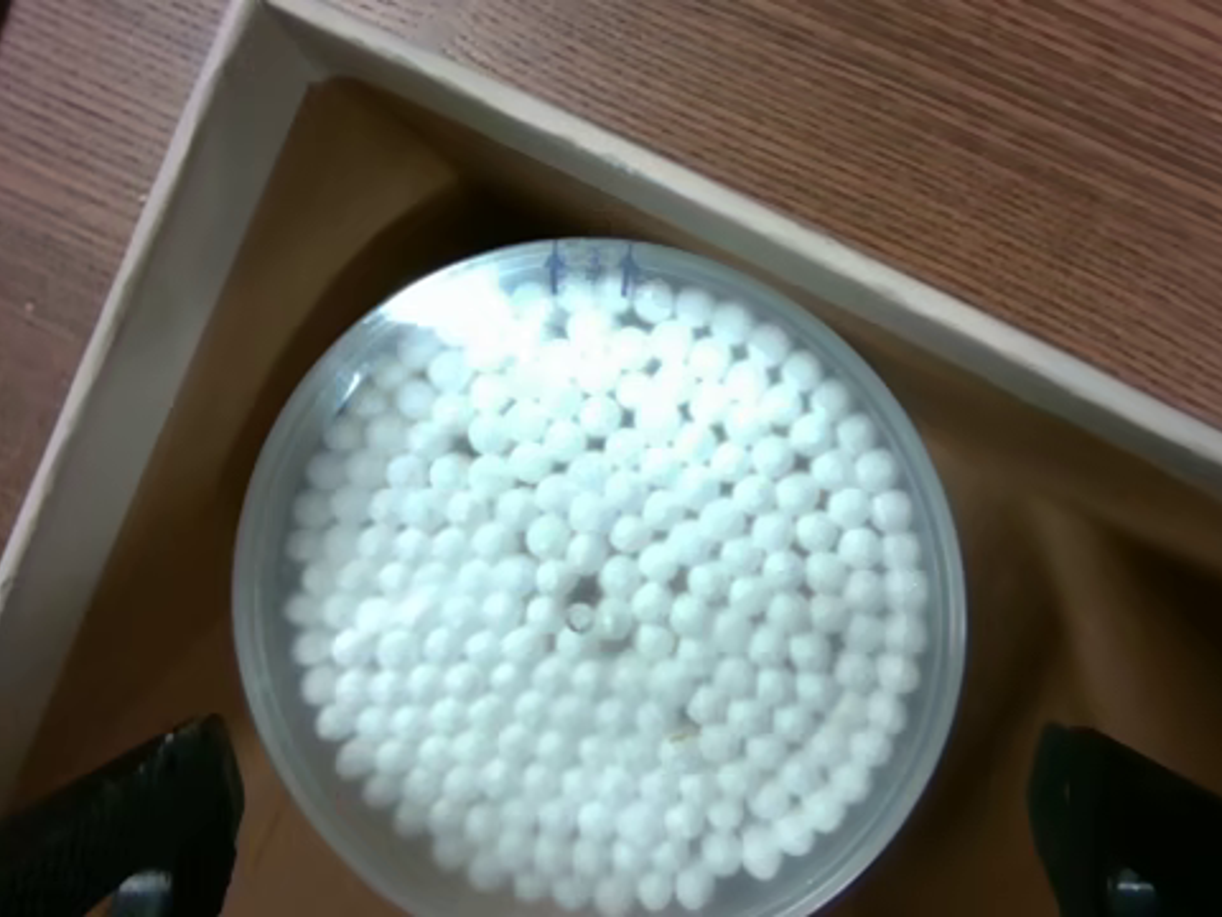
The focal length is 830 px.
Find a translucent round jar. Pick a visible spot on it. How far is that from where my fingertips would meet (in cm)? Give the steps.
Where the fingertips would meet: pixel (652, 759), depth ≈ 9.5 cm
Translucent round jar: pixel (596, 576), depth ≈ 9.0 cm
Ahead = object depth − fingertip depth = 9.0 − 9.5 = -0.5 cm
Right of the fingertips ≈ -0.6 cm
Down from the fingertips ≈ -2.2 cm
Distance = √(ahead² + right² + down²) = √((-0.5)² + (-0.6)² + (-2.2)²) = 2.3 cm
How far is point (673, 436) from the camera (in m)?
0.087
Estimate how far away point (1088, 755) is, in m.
0.085
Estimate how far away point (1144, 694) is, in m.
0.160
